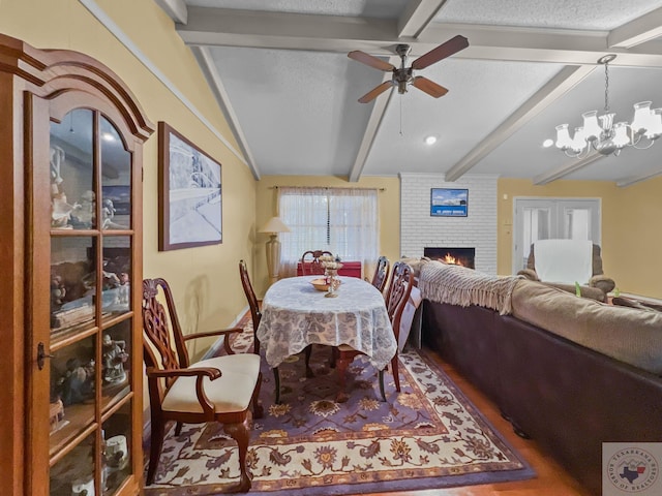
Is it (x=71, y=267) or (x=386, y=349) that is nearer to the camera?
(x=71, y=267)

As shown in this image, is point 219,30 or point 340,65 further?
point 340,65

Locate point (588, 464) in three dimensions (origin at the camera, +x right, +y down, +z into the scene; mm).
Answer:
(1143, 964, 1319)

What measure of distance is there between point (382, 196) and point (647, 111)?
139 inches

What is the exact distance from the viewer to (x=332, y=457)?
158 centimetres

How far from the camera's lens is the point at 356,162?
4.79 metres

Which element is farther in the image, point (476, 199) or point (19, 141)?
point (476, 199)

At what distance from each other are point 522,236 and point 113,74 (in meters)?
6.65

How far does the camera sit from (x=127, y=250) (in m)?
1.10

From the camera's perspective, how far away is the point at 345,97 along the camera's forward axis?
331cm

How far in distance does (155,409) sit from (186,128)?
2.00 meters

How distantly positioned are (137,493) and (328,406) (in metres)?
1.17

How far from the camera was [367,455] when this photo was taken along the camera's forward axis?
5.23ft

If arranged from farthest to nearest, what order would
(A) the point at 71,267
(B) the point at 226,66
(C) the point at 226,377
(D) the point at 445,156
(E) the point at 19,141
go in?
(D) the point at 445,156
(B) the point at 226,66
(C) the point at 226,377
(A) the point at 71,267
(E) the point at 19,141

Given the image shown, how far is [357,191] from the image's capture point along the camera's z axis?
5.53m

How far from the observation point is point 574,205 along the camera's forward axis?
19.4 ft

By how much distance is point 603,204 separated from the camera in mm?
5914

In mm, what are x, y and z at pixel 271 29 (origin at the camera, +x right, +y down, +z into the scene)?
(-452, -1662, 2254)

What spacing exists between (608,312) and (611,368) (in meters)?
0.24

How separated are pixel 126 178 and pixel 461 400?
2385 mm

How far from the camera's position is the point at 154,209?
191 centimetres

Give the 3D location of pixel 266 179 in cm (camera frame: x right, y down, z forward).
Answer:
(-121, -128, 554)

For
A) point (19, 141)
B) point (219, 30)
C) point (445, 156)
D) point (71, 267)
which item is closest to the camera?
point (19, 141)
